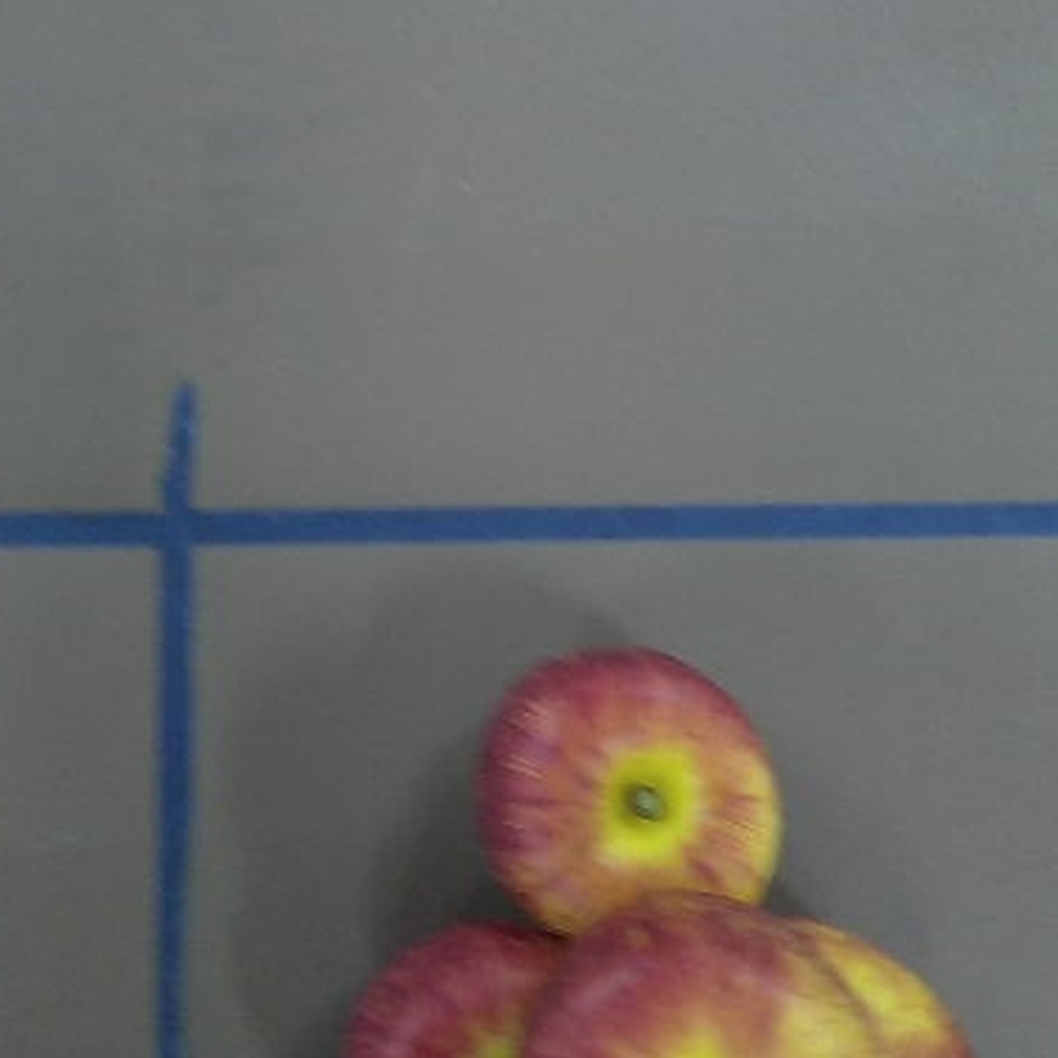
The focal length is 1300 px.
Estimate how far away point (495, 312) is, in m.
0.37
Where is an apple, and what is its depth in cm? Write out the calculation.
Pixel: (621, 775)
Endpoints: (477, 810), (768, 760)
Size in pixels = sqrt((768 - 477)**2 + (810 - 760)**2) = 295 px
Real size ~ 6.8 cm
Distance from the camera = focal length * real size / size in pixels = 1300 * 6.8 / 295 = 30.0 cm
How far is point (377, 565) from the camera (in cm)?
35.9
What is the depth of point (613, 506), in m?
0.36
